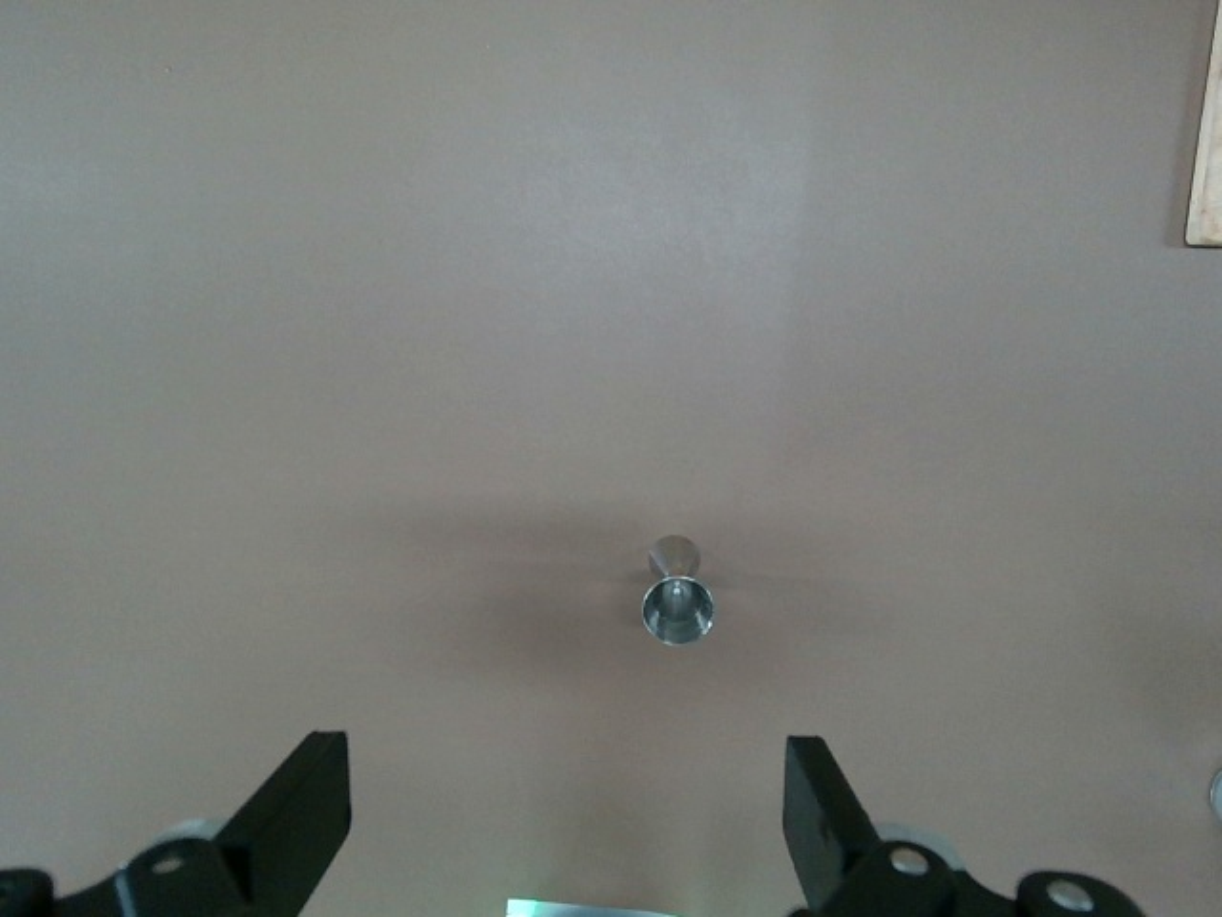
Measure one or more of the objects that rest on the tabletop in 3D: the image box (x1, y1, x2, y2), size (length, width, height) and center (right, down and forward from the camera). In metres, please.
- silver metal jigger: [642, 535, 716, 646]; [0.050, 0.048, 0.097]; [0.048, 0.095, 0.557] m

